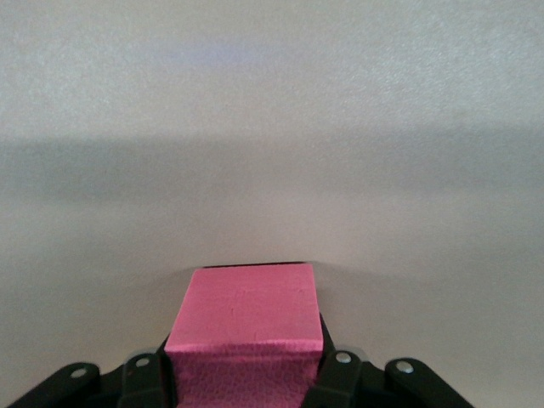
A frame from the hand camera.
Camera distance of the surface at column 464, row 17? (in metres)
Roughly 0.143 meters

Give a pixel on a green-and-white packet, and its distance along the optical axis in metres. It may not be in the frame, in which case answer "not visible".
not visible

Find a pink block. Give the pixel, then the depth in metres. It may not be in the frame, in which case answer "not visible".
column 247, row 319, 0.124 meters

